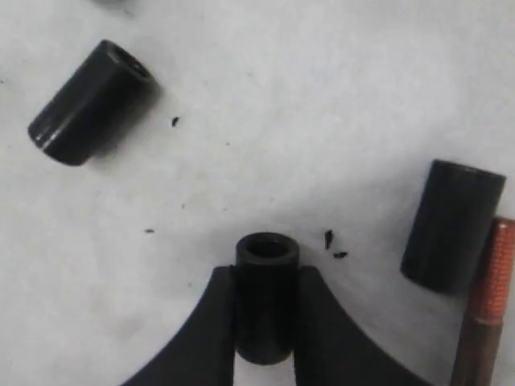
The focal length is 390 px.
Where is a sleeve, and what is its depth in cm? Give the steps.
Position in the image: (267, 309)
Edge pixels: (263, 364), (268, 233)
Apparent size = √((268 - 263)² + (364 - 233)²) = 131 px
True size ≈ 3.5 cm
Depth = focal length × true size / apparent size = 390 × 3.5 / 131 = 10.4 cm
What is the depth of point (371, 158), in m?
0.110
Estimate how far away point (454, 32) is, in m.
0.102
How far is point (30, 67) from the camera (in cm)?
11.4
